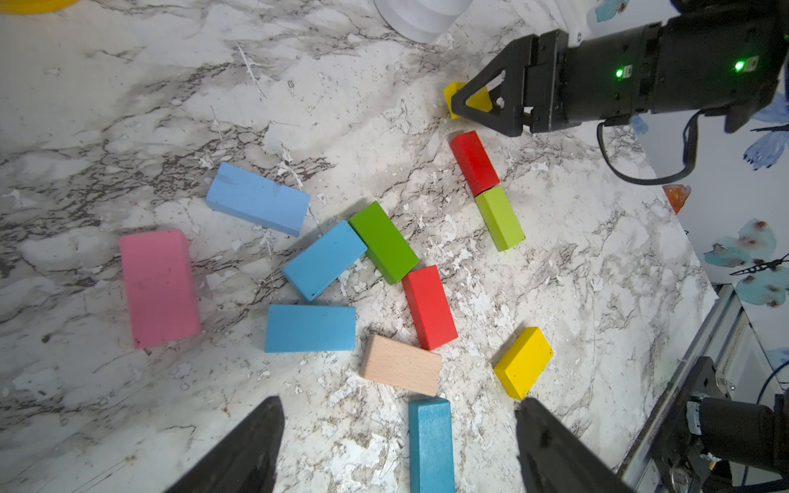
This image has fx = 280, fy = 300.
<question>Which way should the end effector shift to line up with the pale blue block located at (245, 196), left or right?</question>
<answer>left</answer>
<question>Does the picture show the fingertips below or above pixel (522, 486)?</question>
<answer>Above</answer>
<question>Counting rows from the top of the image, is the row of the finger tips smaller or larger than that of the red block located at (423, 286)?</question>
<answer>Larger</answer>
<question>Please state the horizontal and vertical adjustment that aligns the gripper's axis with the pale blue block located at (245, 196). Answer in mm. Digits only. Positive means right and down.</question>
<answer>[-103, -35]</answer>
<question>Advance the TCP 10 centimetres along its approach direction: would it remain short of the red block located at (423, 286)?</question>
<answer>Yep</answer>
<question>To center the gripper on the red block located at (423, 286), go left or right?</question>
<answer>right</answer>
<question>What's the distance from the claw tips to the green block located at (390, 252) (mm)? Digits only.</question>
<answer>136</answer>
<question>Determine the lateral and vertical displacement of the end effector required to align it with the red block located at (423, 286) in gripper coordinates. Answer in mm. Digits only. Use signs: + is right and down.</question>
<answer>[21, 39]</answer>
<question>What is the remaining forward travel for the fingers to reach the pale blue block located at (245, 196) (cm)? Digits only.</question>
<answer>12.0</answer>
